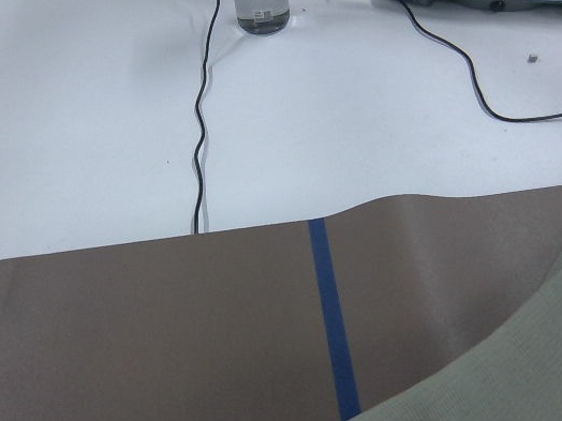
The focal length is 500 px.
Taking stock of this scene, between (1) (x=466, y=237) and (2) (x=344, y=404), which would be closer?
(2) (x=344, y=404)

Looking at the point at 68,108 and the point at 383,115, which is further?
the point at 68,108

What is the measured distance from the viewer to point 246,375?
250 millimetres

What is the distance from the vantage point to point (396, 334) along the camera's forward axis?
255mm

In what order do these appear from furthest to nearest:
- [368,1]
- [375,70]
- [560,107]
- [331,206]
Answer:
[368,1]
[375,70]
[560,107]
[331,206]

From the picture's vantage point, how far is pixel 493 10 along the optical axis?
631 mm

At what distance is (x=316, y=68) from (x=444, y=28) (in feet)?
0.556

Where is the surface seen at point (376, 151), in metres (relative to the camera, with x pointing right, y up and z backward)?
(0.095, 0.058, -0.496)

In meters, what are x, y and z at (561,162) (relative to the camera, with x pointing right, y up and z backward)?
(0.258, 0.044, -0.463)

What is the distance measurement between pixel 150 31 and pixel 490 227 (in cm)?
56.1

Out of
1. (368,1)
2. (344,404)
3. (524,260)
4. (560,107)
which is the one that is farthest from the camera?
(368,1)

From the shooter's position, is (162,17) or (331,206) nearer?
(331,206)

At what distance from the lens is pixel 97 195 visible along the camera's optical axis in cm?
49.6

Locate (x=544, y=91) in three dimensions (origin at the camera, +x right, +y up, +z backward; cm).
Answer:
(27.5, 12.4, -52.8)

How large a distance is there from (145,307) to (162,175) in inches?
9.66

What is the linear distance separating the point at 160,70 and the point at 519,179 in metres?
0.432

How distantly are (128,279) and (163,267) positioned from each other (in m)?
0.022

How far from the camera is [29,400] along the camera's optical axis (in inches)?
9.97

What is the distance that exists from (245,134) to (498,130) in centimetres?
25.5

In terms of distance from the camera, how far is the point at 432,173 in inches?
18.52

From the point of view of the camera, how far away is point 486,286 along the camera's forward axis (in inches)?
10.55

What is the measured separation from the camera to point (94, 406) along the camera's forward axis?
0.812 feet

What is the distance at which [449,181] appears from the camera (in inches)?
18.16
